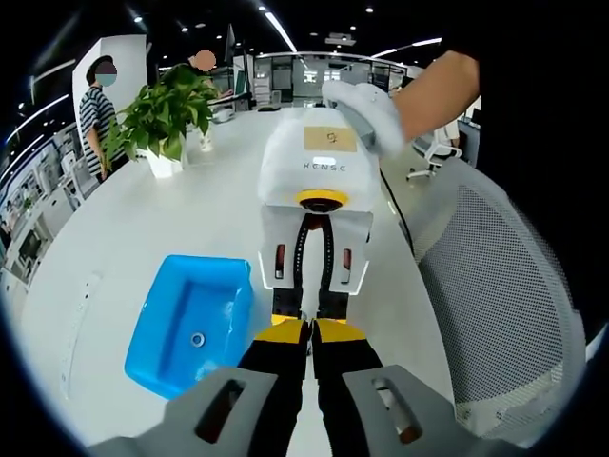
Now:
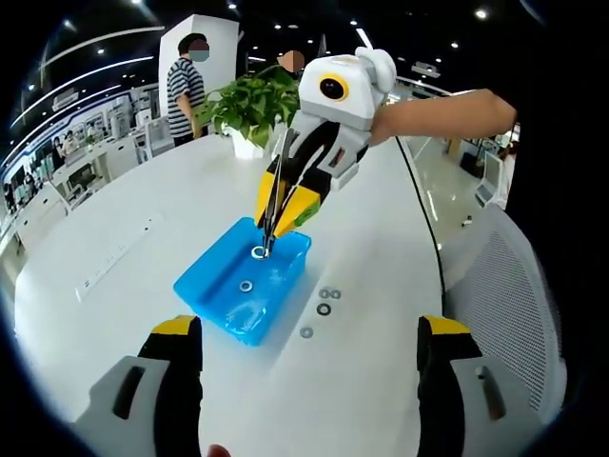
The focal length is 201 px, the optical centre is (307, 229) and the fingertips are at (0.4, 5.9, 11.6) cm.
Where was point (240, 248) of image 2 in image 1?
[177, 292]
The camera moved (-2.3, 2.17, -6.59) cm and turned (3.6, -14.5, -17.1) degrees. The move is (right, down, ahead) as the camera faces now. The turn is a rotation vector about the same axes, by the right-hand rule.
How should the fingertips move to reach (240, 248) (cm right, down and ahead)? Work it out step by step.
In image 1: (177, 292)
Lens distortion: too large to triangulate
Depth by eye ≈ 31.4 cm
Right of the camera ≈ -11.0 cm
Down from the camera ≈ 3.0 cm
From the fingertips = (right, down, depth) - fingertips = (-11.0, 3.0, 31.4) - (0.4, 5.9, 11.6) = (-11.4, -2.9, 19.8) cm
Between the fingers? no
